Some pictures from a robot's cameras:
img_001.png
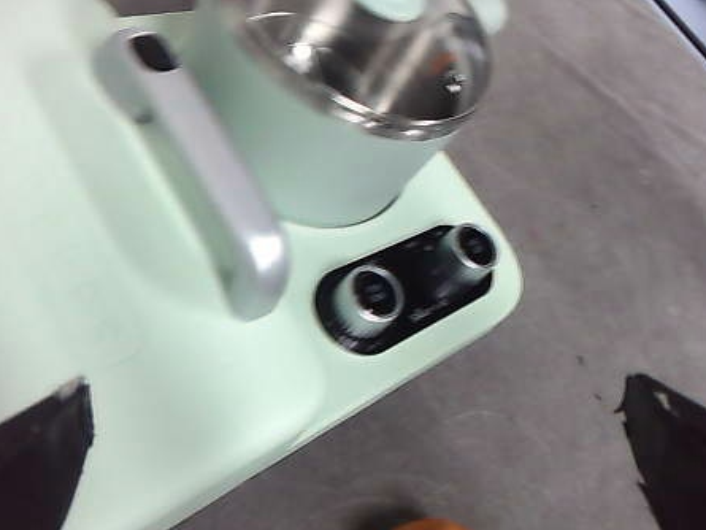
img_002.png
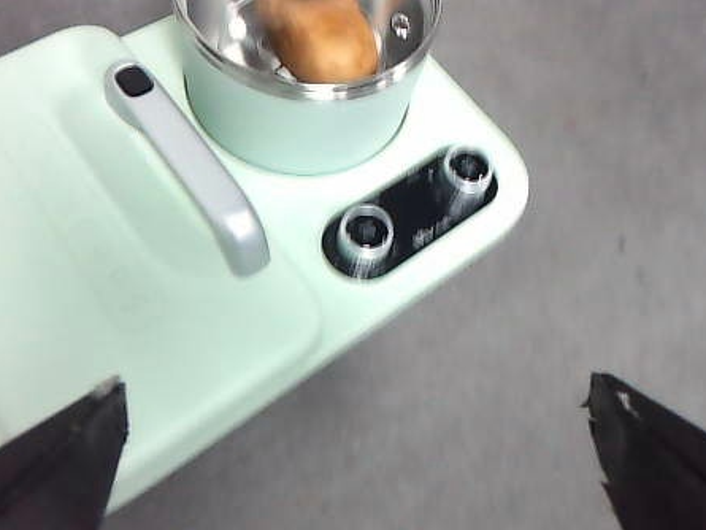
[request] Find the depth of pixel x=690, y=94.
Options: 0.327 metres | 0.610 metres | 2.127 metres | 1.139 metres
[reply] 0.610 metres
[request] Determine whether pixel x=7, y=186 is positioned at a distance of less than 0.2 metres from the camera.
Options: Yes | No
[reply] No
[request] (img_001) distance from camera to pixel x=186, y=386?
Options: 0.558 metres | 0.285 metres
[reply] 0.285 metres
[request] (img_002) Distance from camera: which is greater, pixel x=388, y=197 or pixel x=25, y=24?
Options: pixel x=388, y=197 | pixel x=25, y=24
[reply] pixel x=25, y=24
